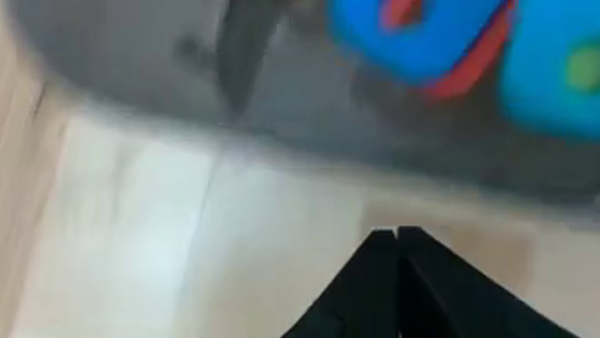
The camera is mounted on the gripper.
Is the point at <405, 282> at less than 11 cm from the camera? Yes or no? Yes
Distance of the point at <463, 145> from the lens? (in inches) 6.1 in
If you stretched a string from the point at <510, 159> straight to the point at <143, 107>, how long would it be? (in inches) 4.0 in
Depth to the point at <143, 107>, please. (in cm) 16.5 cm
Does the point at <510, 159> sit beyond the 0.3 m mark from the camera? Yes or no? No
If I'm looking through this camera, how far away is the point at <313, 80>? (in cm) 16.0 cm
